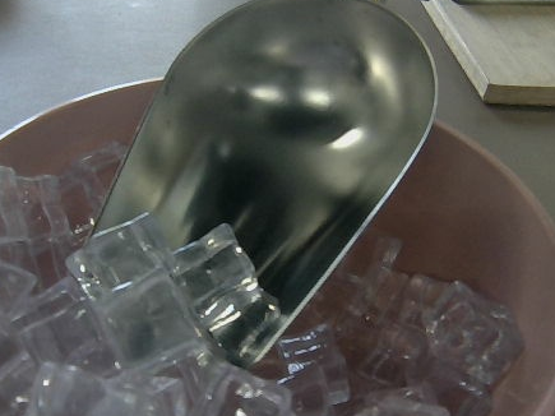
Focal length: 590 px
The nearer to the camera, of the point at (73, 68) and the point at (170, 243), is the point at (170, 243).
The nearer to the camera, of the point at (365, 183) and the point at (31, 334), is the point at (31, 334).
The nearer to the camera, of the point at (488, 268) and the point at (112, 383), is the point at (112, 383).
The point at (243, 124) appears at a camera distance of 211 millimeters.
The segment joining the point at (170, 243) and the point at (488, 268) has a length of 118 millimeters.
